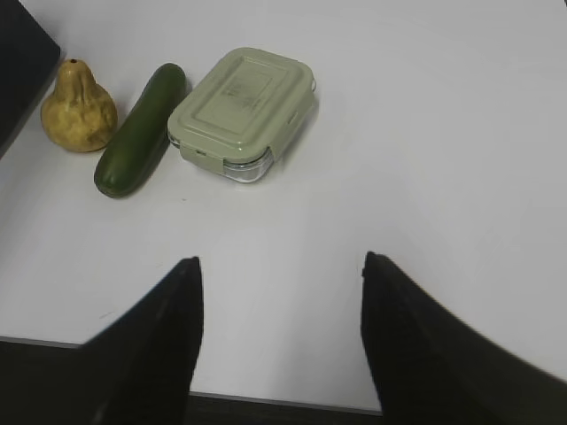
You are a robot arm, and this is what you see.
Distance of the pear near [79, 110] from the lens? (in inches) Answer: ~16.2 inches
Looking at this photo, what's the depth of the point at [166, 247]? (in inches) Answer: ~15.3 inches
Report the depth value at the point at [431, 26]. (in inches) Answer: ~22.0 inches
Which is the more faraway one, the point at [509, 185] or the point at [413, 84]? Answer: the point at [413, 84]
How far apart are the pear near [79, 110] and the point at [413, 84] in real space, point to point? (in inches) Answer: ~13.9 inches
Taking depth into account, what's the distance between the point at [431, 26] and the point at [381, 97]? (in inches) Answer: ~6.0 inches
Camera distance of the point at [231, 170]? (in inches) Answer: ~15.1 inches
